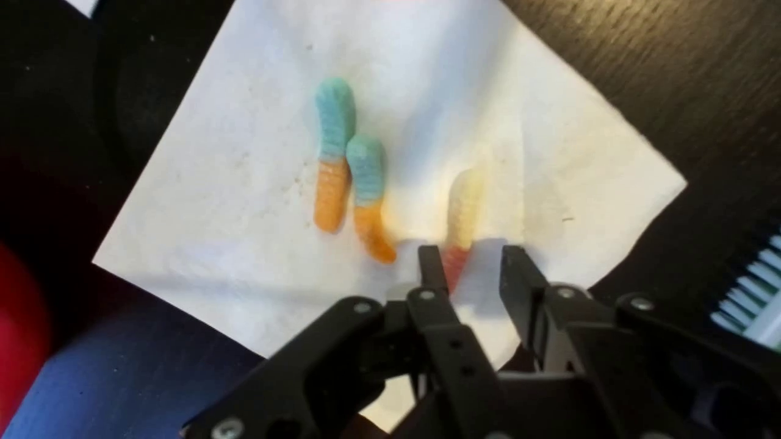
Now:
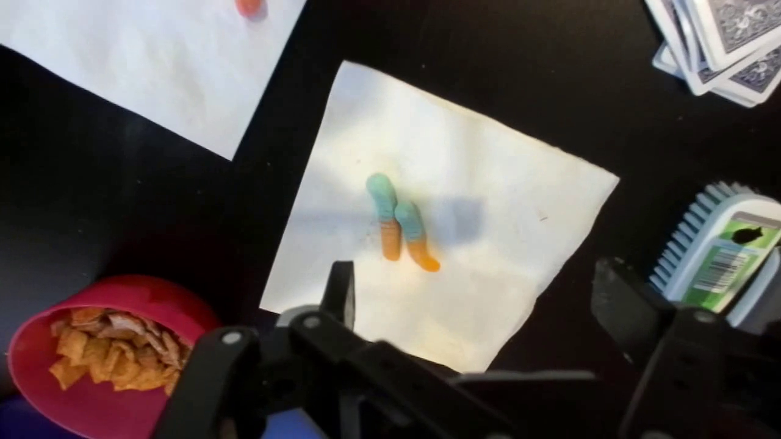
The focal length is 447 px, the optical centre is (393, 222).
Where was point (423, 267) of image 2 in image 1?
[370, 253]
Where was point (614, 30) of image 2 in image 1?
out of view
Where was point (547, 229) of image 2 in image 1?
[568, 236]
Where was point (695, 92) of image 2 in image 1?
out of view
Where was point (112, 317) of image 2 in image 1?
out of view
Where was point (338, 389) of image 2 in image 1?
on the gripper
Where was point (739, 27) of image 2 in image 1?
out of view
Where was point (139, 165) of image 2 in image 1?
out of view
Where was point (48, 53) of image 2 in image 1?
out of view
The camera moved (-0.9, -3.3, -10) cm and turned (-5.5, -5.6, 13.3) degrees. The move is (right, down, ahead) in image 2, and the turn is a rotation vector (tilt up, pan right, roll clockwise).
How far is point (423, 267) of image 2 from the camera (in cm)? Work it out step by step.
Same point in image 1: (370, 253)
Lens distortion: small
With the camera's turn undone = (370, 253) rotated by (5.5, 5.6, -13.3) degrees = (416, 210)
Disparity in y = 210 - 267 = -57 px
Pixels from centre = 210 - 222 = -12 px
Depth = (focal length * move down - pixels from centre * move ahead) / disparity = (447 * (-3.3) - (-12) * (-10)) / (-57) = (-1475.1 - 120) / (-57) = -1595.1 / (-57) = 28.0 cm
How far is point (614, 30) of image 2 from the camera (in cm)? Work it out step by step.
Same point in image 1: out of view, so can't triangulate
Depth by eye ~ 21.4 cm
